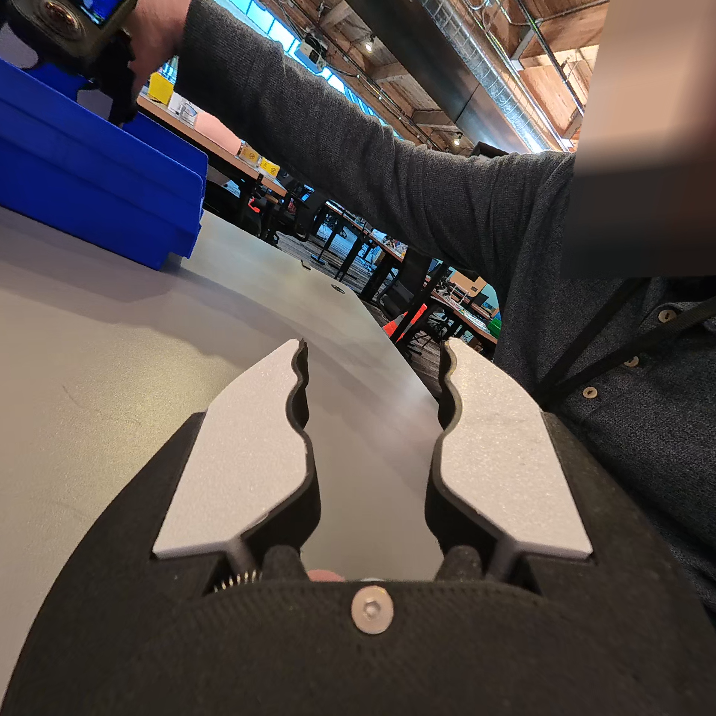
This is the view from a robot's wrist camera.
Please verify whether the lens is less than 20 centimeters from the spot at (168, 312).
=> no
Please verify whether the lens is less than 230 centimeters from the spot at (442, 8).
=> no
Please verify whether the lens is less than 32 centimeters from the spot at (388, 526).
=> yes
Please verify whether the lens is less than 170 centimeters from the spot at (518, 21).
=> no
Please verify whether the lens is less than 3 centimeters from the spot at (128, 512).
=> no
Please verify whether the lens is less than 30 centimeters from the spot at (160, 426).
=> yes
